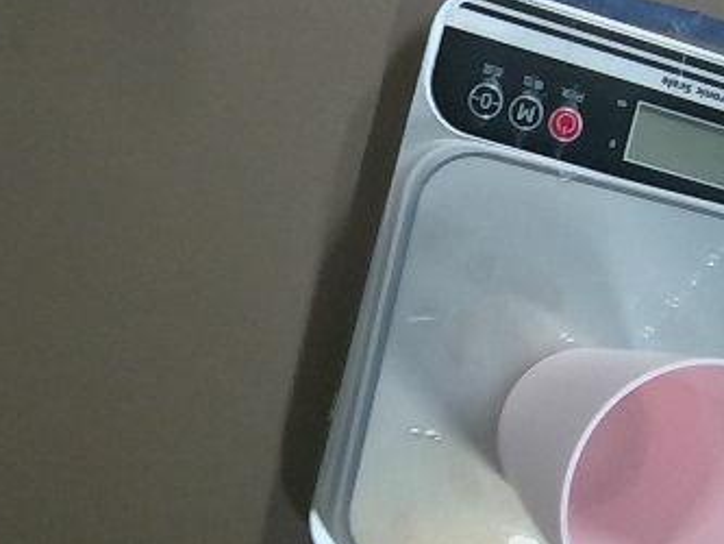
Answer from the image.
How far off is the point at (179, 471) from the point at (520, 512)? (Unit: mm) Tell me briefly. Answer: The distance separating the point at (520, 512) and the point at (179, 471) is roughly 119 millimetres.
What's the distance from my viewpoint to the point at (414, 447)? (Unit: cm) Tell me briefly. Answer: From where the picture was taken, the point at (414, 447) is about 33.7 centimetres away.
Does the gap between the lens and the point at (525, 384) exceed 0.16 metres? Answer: yep
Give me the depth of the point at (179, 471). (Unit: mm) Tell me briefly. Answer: The camera sees the point at (179, 471) at a depth of 358 millimetres.
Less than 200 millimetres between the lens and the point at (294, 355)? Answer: nope
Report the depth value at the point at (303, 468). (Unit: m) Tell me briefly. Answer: Along the camera's viewing axis, the point at (303, 468) is 0.364 metres out.
